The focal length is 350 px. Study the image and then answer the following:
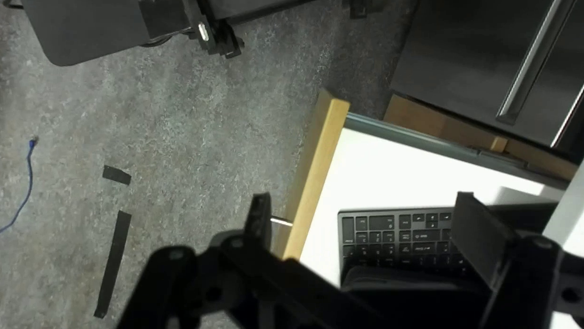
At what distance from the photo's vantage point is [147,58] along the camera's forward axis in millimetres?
1140

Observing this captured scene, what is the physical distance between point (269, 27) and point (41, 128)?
86.6 centimetres

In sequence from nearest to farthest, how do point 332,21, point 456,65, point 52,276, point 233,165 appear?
point 456,65
point 332,21
point 233,165
point 52,276

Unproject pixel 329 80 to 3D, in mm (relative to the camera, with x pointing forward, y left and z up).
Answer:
(1140, -124, 277)

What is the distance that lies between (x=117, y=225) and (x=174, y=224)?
0.219m

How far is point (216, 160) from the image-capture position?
4.044 feet

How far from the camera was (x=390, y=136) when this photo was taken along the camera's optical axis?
0.393m

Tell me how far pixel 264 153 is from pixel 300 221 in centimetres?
85.6

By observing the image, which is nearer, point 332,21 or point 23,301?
point 332,21

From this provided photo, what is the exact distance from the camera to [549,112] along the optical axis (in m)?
0.388

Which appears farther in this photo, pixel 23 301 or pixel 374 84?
pixel 23 301

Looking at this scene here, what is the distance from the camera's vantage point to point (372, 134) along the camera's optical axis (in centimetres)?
37.0

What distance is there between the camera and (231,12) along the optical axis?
39.4 cm

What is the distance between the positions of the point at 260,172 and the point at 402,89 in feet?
1.814

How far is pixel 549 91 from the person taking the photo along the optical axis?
0.397 meters

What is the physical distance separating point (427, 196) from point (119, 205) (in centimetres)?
117.4

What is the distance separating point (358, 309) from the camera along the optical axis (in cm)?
7.7

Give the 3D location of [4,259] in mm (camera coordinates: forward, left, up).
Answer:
(1384, 1138, -375)

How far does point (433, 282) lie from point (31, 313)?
1692 millimetres

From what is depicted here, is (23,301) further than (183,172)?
Yes

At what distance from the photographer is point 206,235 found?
1.320 meters

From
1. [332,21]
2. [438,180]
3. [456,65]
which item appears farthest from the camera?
[332,21]

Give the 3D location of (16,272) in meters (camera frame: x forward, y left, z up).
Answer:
(1.402, 1.103, -0.433)
